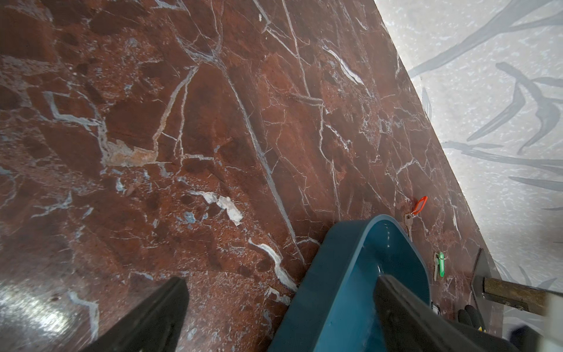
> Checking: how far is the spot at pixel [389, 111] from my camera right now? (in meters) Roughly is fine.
Maybe 0.38 m.
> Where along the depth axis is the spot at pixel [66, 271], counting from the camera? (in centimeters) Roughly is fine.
It's 13 cm away.
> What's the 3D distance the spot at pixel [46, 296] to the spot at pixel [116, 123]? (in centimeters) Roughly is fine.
It comes to 12 cm.
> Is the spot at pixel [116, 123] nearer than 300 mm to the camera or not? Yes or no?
Yes.
